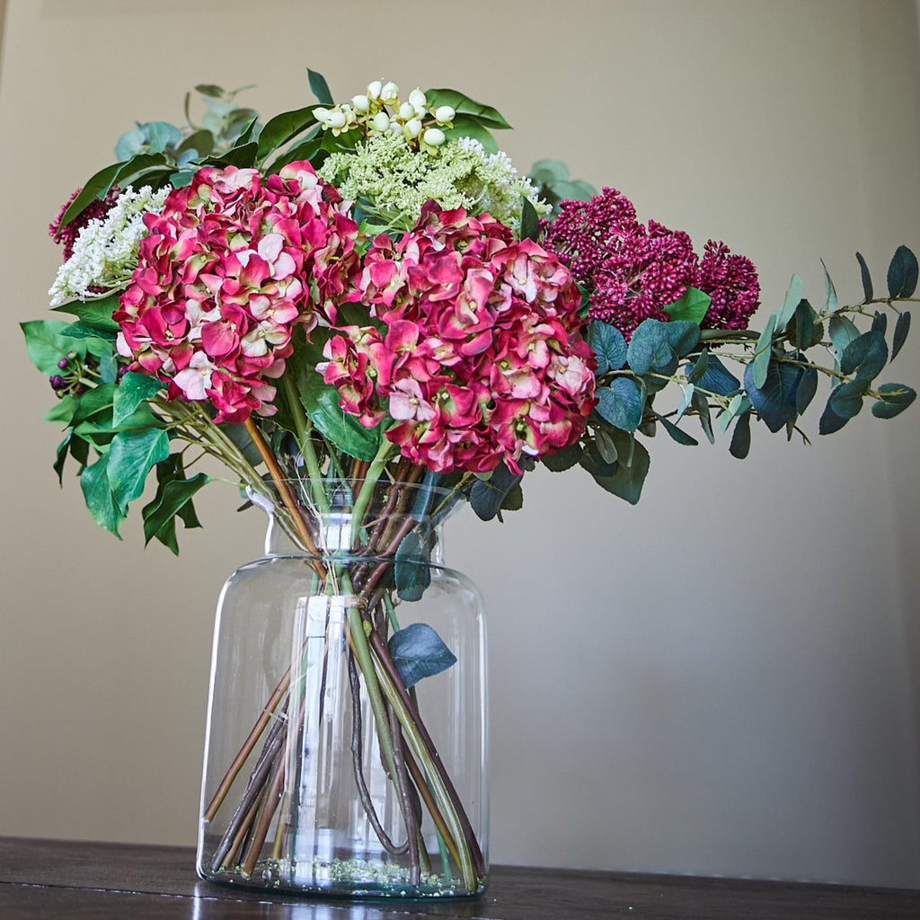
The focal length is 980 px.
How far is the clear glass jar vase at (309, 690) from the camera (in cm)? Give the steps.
Edges: (340, 481), (340, 894)
Physical size ≈ 28.8 cm
Apparent size = 894 - 481 = 413 px
Depth = focal length · physical size / apparent size = 980 · 28.8 / 413 = 68.3 cm
